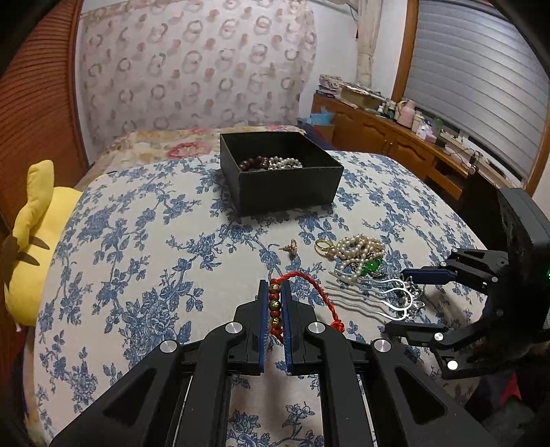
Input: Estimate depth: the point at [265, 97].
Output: roughly 181.3 centimeters
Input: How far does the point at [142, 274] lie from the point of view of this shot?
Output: roughly 16.5 centimeters
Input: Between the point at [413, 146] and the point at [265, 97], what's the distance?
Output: roughly 146.9 centimeters
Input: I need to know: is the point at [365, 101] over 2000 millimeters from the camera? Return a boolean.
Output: false
